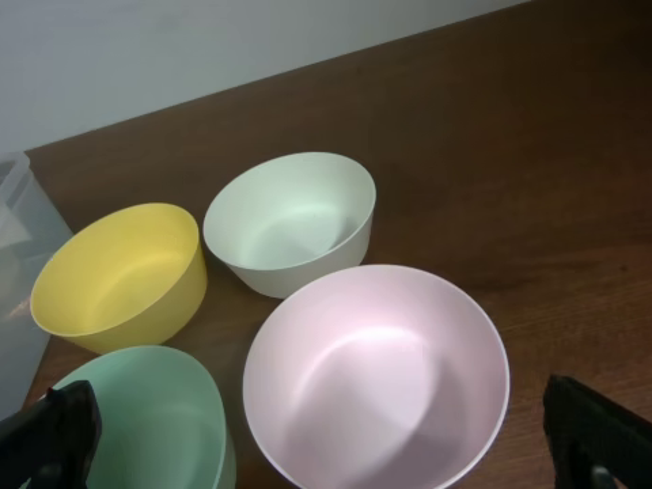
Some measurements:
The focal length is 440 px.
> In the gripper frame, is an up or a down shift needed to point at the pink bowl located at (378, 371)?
down
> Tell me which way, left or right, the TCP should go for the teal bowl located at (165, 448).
left
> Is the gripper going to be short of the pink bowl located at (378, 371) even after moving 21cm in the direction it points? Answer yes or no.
no
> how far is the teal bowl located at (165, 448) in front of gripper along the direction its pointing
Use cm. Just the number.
10.2
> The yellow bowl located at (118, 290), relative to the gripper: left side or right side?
left
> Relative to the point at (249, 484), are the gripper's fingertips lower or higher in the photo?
higher
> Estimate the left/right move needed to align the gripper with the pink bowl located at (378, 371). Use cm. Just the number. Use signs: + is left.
-3.7
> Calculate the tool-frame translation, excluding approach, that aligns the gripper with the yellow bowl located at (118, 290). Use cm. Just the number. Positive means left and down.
(15.1, 10.5)
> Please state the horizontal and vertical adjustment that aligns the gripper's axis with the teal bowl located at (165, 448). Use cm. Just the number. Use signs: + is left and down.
(8.1, 13.4)
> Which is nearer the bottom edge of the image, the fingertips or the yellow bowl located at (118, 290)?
the fingertips
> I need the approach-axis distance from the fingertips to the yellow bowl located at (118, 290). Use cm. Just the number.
22.5
